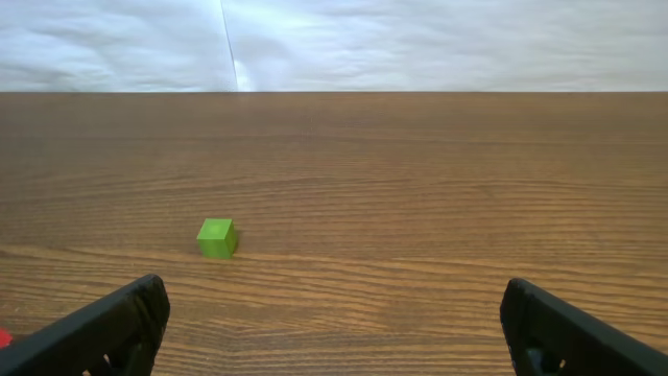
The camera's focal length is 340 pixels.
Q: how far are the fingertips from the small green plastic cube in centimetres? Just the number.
24.0
